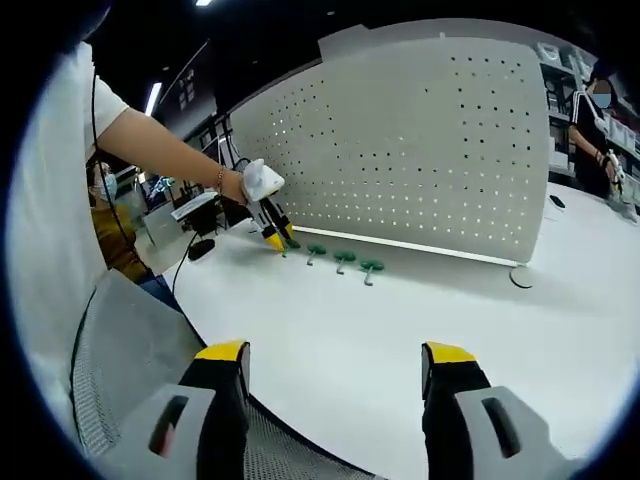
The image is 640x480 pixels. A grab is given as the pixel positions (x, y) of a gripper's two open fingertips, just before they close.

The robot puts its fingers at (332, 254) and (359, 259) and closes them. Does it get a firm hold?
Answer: Yes

